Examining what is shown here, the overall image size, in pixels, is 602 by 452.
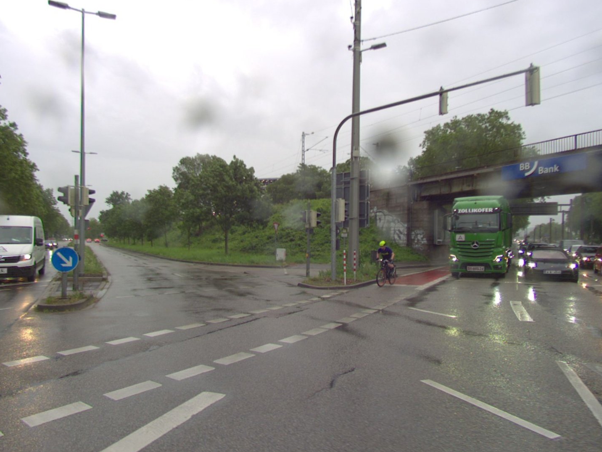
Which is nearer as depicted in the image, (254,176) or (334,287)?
(334,287)

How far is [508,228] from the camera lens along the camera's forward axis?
19.5 metres

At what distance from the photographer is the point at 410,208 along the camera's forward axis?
117ft

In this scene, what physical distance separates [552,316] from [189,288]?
10.3m

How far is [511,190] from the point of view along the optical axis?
30388 mm

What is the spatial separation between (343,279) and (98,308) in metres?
9.46

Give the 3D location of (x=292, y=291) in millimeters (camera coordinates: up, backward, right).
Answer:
(-2100, -13742, -291)

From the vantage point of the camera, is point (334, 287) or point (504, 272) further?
point (504, 272)

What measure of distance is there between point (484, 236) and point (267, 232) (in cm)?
2847

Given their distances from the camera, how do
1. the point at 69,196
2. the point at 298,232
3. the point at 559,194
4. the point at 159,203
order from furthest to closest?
the point at 159,203, the point at 298,232, the point at 559,194, the point at 69,196

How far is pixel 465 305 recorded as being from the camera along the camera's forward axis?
35.9 feet

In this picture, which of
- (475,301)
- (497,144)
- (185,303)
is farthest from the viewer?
(497,144)

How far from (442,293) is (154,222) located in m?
54.8

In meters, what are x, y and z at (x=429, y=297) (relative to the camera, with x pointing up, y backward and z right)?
(-2.05, -12.53, 3.79)

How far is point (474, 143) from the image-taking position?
60.8 m

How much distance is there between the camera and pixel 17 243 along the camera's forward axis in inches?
604

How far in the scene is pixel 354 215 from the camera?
19.1 metres

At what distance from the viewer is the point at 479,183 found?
30563 mm

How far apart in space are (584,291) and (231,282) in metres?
12.5

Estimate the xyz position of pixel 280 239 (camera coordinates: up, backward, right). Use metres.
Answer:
(-1.24, -39.39, -1.98)

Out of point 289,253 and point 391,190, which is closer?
point 289,253

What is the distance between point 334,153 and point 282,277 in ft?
21.3

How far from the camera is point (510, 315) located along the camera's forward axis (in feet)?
30.6
